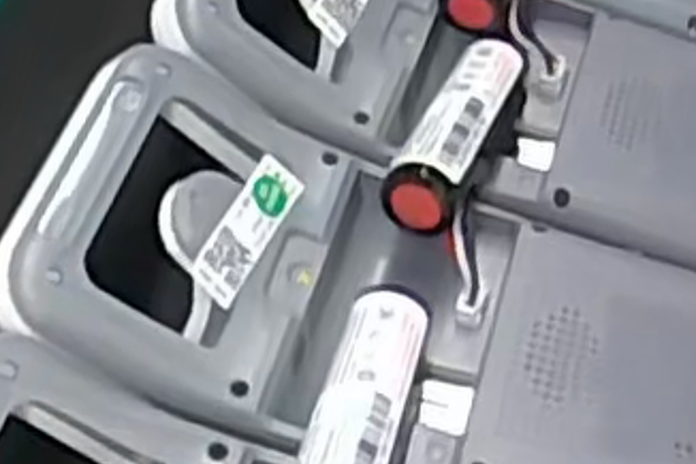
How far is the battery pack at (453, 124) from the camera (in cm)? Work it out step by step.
Edge pixels: (496, 38), (403, 229)
Physical size ≈ 5.3 cm
Apparent size = √((496 − 403)² + (229 − 38)²) = 212 px
Focal length ≈ 1280 px
Distance = focal length × physical size / apparent size = 1280 × 5.3 / 212 = 32.0 cm
